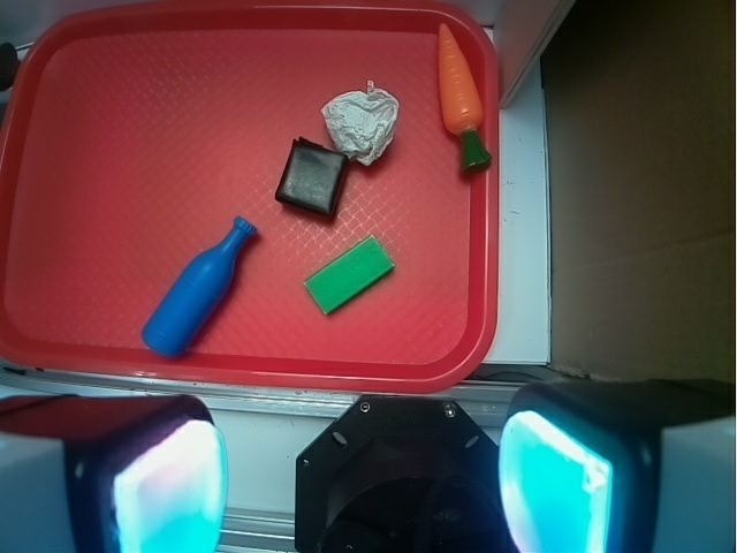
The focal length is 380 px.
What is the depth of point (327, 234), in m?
0.29
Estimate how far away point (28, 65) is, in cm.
30.1
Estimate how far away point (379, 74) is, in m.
0.30
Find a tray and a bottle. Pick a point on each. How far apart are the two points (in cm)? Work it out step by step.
Tray: pixel (115, 104), depth ~ 30.4 cm
Bottle: pixel (198, 288), depth ~ 26.2 cm
Difference in the image plane ~ 17.9 cm
Depth difference = 30.4 - 26.2 = 4.2 cm
Total distance = sqrt(difference in the image plane**2 + depth difference**2) = sqrt(17.9**2 + 4.2**2) = 18.4 cm
